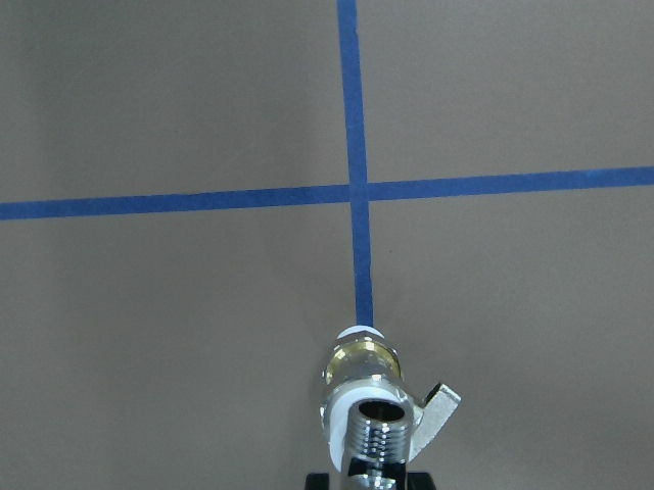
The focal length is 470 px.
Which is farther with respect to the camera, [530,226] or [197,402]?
[197,402]

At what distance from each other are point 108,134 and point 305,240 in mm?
123

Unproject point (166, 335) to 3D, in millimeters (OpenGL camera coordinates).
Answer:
(-96, -54, -280)

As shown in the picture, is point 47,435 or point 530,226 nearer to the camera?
point 530,226

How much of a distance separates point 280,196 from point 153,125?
79 mm

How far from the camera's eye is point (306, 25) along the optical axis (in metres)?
0.247

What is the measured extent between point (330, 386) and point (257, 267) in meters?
0.083

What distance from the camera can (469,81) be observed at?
9.78 inches

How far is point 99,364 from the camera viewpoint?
0.933 ft

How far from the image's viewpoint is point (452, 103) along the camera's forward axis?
251mm

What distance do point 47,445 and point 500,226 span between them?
12.04 inches

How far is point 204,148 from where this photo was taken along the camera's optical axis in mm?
260

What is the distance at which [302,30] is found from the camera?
0.247 metres

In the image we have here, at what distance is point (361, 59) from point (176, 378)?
212 millimetres

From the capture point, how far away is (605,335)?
0.269 metres

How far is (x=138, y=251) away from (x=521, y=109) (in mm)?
226

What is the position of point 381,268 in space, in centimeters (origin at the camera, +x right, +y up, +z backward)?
(3.1, -1.4, -26.8)

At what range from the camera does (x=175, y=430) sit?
29.0 centimetres

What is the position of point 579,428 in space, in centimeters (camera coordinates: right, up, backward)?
(15.0, -11.0, -27.9)

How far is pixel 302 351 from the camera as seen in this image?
0.278m
